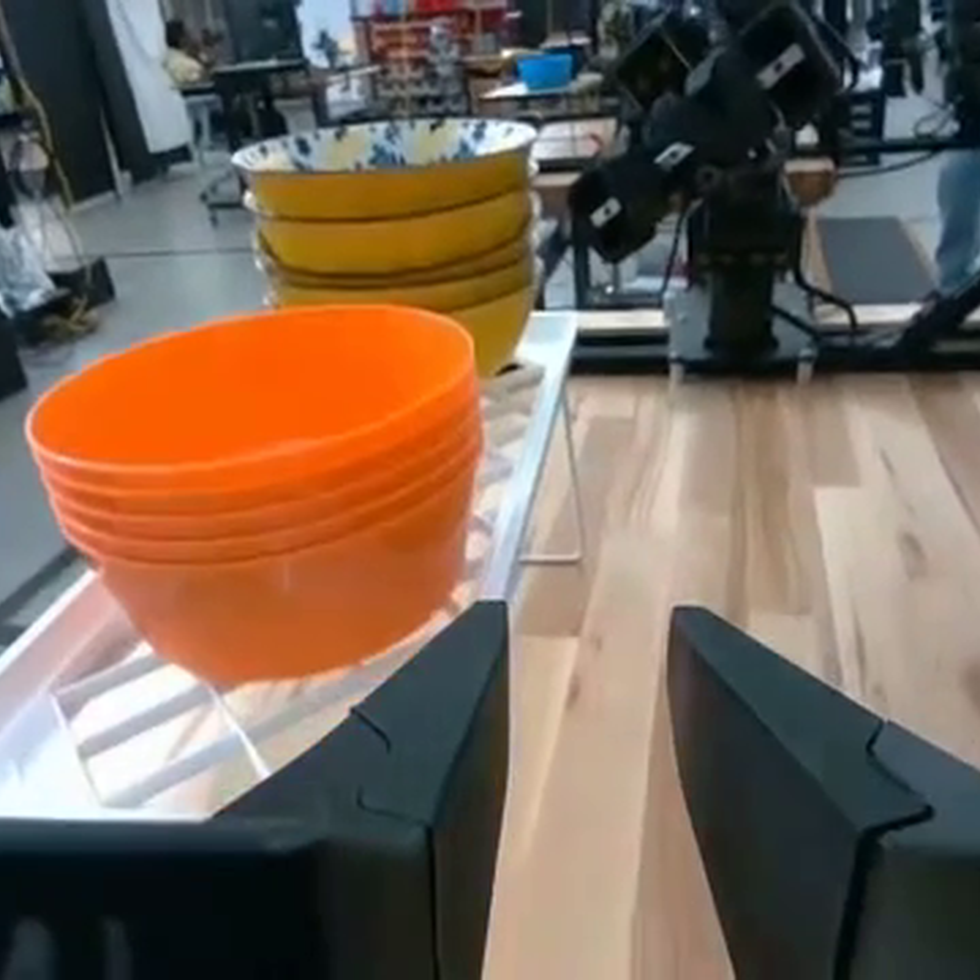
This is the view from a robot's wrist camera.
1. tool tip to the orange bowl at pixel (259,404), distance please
Measured at the fingertips, my distance to the orange bowl at pixel (259,404) is 0.213 metres.
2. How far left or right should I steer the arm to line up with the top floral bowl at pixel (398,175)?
The sideways correction needed to align the end effector with the top floral bowl at pixel (398,175) is 0.055 metres to the left.
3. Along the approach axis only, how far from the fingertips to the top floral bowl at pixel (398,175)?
Looking down the gripper's axis, the fingertips are behind the top floral bowl at pixel (398,175) by 0.232 metres.
